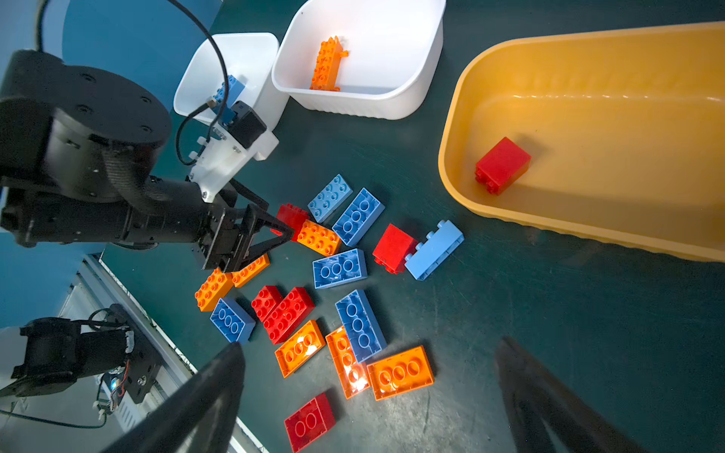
Query: Which is nearest the camera out of the point at (308, 202) and the point at (486, 290)? Format: JSON
Result: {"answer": "point at (486, 290)"}
Query: Estimate the true distance between the point at (403, 171) and the point at (135, 365). In millimetres, please. Format: JSON
Result: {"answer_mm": 534}
Query: What's the spatial distance between the point at (627, 337) and the point at (620, 135)? In millimetres, please. Format: JSON
Result: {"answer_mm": 174}
Query: I'm trying to figure out how much farther back the point at (135, 365) is than the point at (627, 337). Any idea? In millimetres, please. Format: JSON
Result: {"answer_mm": 218}
